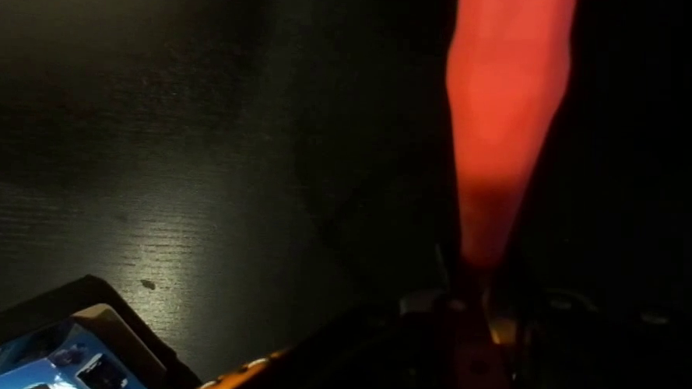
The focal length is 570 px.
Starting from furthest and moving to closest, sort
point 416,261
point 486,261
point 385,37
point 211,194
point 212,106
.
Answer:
point 416,261 → point 211,194 → point 212,106 → point 385,37 → point 486,261

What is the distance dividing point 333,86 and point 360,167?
50mm

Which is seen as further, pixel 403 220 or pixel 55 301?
pixel 55 301

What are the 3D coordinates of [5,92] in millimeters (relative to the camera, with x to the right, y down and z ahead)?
(-177, -53, 308)

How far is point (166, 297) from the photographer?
14.83 inches

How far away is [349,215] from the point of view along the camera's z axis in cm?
34.3

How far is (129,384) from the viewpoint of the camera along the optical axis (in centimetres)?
37.8

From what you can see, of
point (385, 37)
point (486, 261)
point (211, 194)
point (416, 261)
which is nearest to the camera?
point (486, 261)

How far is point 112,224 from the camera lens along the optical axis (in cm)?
34.8

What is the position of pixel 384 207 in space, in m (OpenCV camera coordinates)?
(0.023, 0.008, 0.339)

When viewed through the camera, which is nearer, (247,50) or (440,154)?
(247,50)

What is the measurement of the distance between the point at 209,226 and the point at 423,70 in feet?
0.514

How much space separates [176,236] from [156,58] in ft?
0.359

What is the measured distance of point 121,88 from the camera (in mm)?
307

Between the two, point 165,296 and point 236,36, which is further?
point 165,296

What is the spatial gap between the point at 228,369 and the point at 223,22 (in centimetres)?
24.3

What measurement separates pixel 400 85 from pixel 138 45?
134 millimetres

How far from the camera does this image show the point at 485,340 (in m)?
0.107

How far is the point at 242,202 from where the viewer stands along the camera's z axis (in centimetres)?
34.0

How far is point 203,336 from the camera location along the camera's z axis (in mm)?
393

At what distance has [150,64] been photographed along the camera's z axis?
0.985ft

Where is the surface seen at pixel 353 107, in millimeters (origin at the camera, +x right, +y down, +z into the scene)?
(4, -47, 309)

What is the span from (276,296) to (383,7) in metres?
0.194
